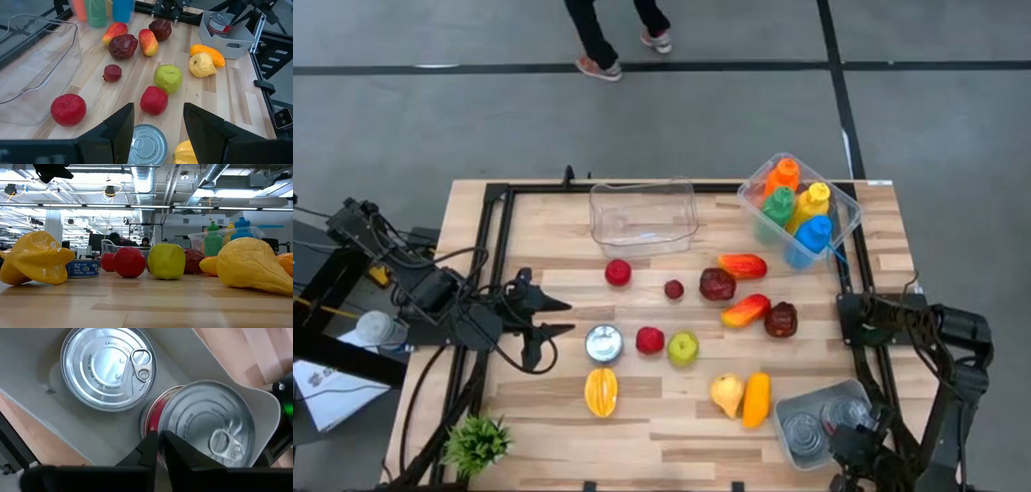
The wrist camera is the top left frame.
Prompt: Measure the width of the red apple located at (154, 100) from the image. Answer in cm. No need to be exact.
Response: 6cm

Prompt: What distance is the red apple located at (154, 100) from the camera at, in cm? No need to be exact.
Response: 32cm

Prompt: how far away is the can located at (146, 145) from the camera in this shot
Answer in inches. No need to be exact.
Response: 11in

